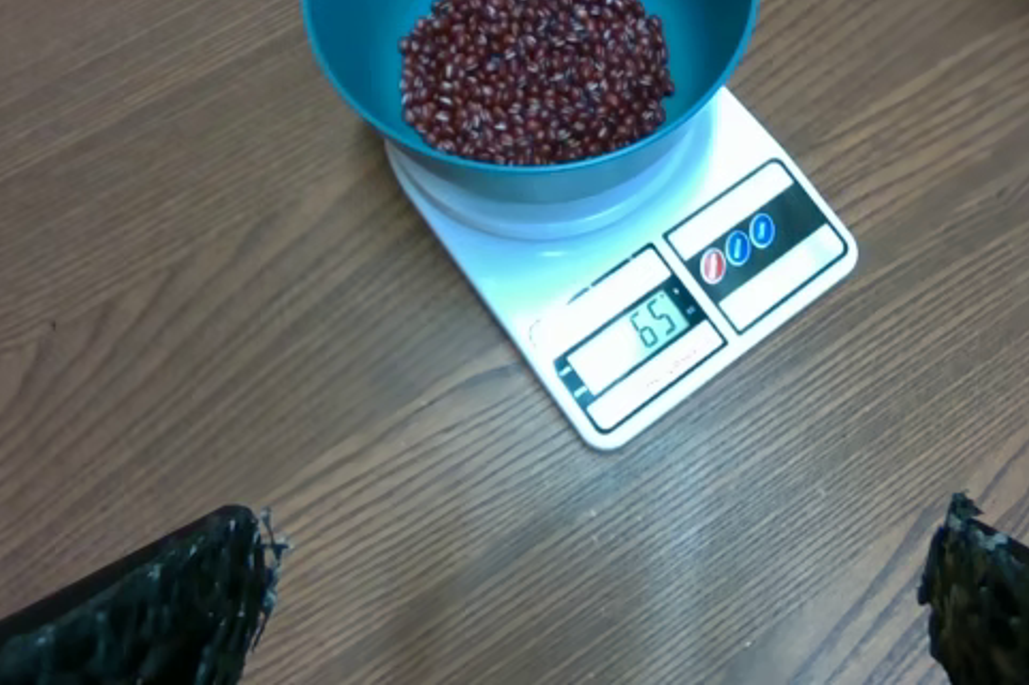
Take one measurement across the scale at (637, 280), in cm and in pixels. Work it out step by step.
Actual size ≈ 15.1 cm
Edge pixels: (488, 308), (750, 116)
Apparent size = √((750 - 488)² + (308 - 116)²) = 325 px
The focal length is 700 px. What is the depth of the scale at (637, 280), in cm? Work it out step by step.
Depth = focal length × actual size / apparent size = 700 × 15.1 / 325 = 32.5 cm
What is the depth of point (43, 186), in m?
0.335
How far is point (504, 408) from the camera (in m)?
0.304
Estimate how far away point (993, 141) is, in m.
0.351
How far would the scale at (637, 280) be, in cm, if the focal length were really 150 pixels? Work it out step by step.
Depth = focal length × actual size / apparent size = 150 × 15.1 / 325 = 7.0 cm
